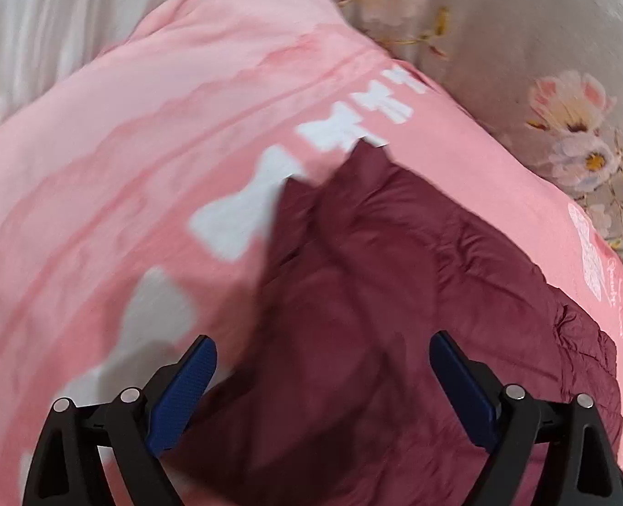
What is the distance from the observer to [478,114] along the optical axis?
0.49m

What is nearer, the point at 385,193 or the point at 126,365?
the point at 126,365

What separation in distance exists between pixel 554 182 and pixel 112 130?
86.5 centimetres

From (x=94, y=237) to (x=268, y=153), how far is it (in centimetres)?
15.2

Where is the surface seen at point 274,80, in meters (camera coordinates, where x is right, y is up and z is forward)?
(-0.049, 0.220, 0.310)

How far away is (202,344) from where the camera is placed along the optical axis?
100 millimetres

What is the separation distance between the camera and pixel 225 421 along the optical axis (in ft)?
0.34

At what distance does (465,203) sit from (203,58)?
1.263ft

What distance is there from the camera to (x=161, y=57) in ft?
0.84

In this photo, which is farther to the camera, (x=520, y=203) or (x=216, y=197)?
(x=520, y=203)

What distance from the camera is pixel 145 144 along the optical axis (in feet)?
0.62

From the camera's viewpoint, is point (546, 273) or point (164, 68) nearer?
point (164, 68)

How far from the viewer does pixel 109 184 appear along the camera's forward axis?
0.521 ft

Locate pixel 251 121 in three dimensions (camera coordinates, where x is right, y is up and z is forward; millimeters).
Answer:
(-59, 128, 249)

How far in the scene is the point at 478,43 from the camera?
35.2 cm

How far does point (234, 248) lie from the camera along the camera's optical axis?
170 millimetres

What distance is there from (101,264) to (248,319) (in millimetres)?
96
